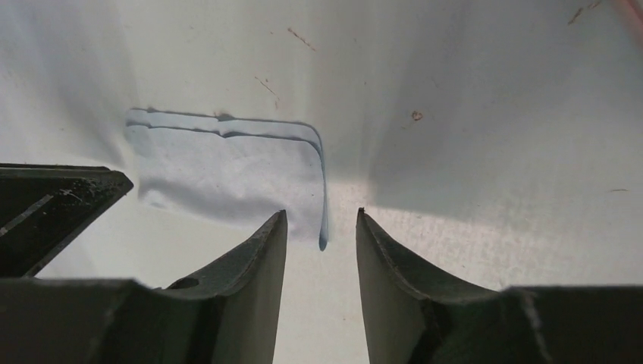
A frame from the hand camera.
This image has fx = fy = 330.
**Question:** How far is point (416, 250) from point (117, 167)? In cm, please.
**Answer:** Roughly 21.3 centimeters in a straight line.

**Question:** distance from camera to point (221, 66)? In cm, please.
**Answer:** Its depth is about 16.0 centimeters.

**Question:** Camera-to-point (559, 120) range? In cm, please.
**Answer:** It's roughly 11.2 centimeters from the lens.

